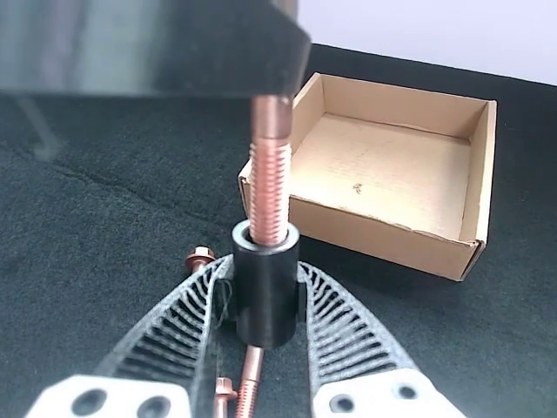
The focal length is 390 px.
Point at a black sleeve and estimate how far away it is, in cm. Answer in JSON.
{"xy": [264, 293], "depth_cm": 11.6}
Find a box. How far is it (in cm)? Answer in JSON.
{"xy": [480, 165], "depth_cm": 28.0}
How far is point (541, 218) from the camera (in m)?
0.29
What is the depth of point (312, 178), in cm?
32.5
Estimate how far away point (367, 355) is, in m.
0.09
